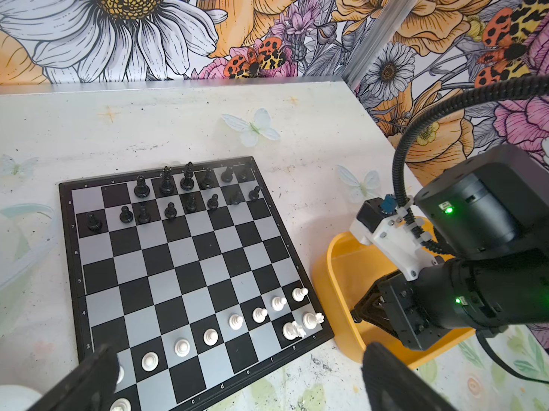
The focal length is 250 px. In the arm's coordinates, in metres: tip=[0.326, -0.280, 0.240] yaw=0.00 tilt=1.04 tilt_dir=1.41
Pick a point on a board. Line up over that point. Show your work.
Board: pixel (183, 272)
Going straight down, the gripper lands at: (186, 375)
Offset right in the picture ≈ -0.016 m
Offset up in the picture ≈ 0.104 m
Picture right, in the arm's axes = (cos(yaw), sin(yaw)) = (cos(0.00), sin(0.00)) = (1.000, 0.000)
Picture up, in the arm's axes = (-sin(yaw), cos(yaw)) = (0.000, 1.000)
Move = offset right × picture right + offset up × picture up = -0.016 × (1.000, 0.000) + 0.104 × (0.000, 1.000) = (-0.016, 0.104) m
Target = tip + move = (0.326, -0.280) + (-0.016, 0.104) = (0.310, -0.176) m
Distance to move = √((-0.016)² + 0.104²) = 0.105 m
Already lined up (within 0.02 m)? 0.105 ≥ 0.02, so no
